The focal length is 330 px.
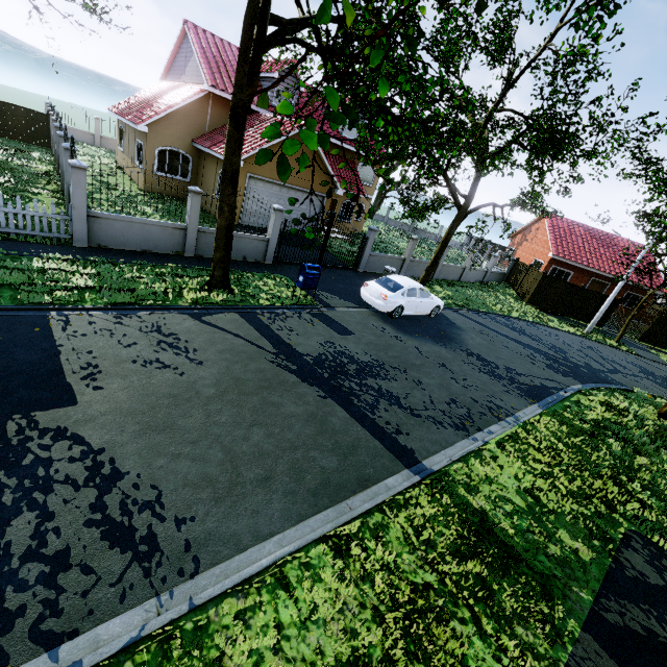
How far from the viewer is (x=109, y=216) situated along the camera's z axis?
10742 millimetres

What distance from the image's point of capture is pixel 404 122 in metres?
8.50

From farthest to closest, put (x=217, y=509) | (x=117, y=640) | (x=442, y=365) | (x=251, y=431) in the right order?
1. (x=442, y=365)
2. (x=251, y=431)
3. (x=217, y=509)
4. (x=117, y=640)

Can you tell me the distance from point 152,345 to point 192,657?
5.75 metres

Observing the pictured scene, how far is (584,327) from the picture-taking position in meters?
24.3

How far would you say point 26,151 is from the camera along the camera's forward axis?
1908cm

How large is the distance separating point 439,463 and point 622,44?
1534 cm

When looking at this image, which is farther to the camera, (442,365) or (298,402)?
(442,365)

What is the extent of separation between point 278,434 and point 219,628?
300cm

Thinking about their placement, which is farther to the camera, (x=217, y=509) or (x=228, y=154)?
(x=228, y=154)

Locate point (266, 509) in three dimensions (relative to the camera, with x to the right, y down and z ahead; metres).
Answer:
(-0.99, 2.58, 4.90)

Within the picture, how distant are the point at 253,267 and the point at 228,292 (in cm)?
324

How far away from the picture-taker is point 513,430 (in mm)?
8938

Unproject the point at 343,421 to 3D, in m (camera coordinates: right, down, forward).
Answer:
(0.21, 1.89, 7.14)

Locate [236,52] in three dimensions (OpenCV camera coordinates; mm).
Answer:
(-6405, -18462, 21922)

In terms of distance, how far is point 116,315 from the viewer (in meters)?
8.12

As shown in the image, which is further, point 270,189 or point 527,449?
point 270,189

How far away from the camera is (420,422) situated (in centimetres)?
796

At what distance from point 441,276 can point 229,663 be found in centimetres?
2389

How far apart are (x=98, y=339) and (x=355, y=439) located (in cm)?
584

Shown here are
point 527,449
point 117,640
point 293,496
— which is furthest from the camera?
point 527,449

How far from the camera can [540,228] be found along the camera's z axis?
107 feet

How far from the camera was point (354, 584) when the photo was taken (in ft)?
14.2
